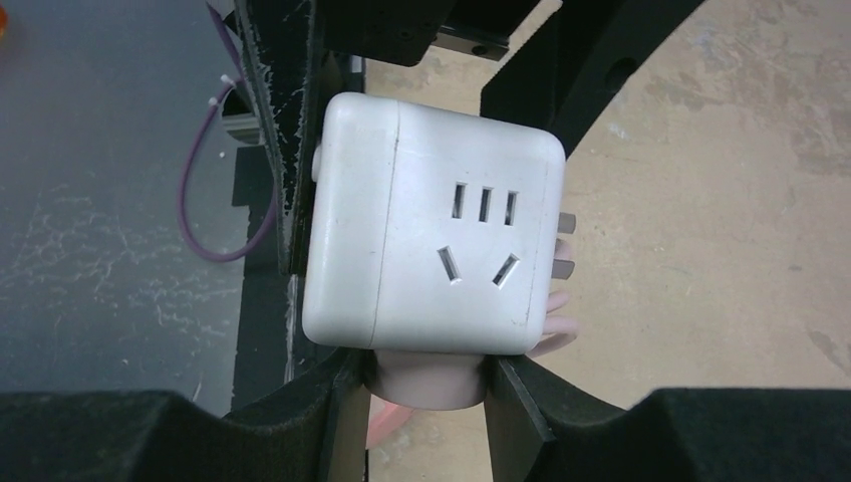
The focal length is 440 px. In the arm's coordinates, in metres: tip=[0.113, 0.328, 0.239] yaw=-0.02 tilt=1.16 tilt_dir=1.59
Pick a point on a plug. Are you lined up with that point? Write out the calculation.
Plug: at (439, 180)
Where the gripper would land, going straight down: (428, 323)
Gap right in the picture ≈ 0.008 m
Gap up in the picture ≈ 0.021 m
Picture right, in the arm's axes = (cos(yaw), sin(yaw)) = (cos(-0.02), sin(-0.02)) = (1.000, -0.020)
Picture up, in the arm's axes = (-sin(yaw), cos(yaw)) = (0.020, 1.000)
Move = gap right × picture right + gap up × picture up = 0.008 × (1.000, -0.020) + 0.021 × (0.020, 1.000) = (0.008, 0.021) m
Target = tip + move = (0.113, 0.328) + (0.008, 0.021) = (0.121, 0.349) m
Length of the move = √(0.008² + 0.021²) = 0.022 m
Lined up (within 0.02 m)? 0.022 ≥ 0.02, so no
